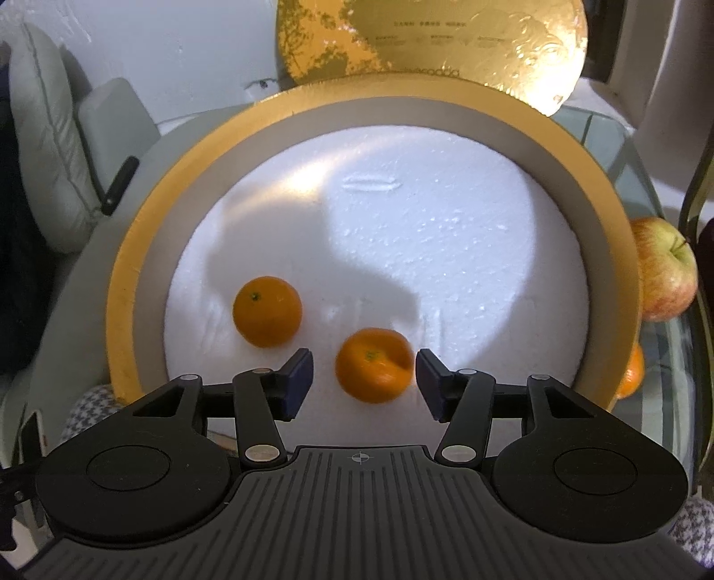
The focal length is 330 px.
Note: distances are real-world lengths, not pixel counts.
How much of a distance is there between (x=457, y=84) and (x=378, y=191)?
0.418ft

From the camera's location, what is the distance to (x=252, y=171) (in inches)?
12.95

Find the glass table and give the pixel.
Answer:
(660, 357)

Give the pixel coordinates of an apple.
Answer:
[665, 270]

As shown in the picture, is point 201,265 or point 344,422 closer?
point 344,422

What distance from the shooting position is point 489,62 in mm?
276

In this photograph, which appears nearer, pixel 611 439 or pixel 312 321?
pixel 611 439

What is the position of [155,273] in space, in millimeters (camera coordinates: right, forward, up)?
(-184, 253, 5)

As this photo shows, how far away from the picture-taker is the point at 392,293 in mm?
231

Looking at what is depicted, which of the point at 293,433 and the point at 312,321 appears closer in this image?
the point at 293,433

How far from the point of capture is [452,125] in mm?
297

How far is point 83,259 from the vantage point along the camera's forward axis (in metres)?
0.339

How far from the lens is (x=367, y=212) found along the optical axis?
27.2cm

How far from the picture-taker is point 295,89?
288 millimetres

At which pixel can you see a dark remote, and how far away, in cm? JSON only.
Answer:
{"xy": [118, 185], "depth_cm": 35.5}

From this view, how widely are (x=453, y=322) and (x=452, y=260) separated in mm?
48

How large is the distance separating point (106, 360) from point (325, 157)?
1.020 ft

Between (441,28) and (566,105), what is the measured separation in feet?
0.738

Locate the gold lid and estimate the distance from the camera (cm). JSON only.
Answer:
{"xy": [446, 40], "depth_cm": 27.7}

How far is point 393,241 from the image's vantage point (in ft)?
0.832

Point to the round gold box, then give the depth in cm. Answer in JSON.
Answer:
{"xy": [133, 249], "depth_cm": 22.5}

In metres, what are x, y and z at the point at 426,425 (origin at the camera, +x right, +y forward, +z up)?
(0.037, 0.183, -0.086)
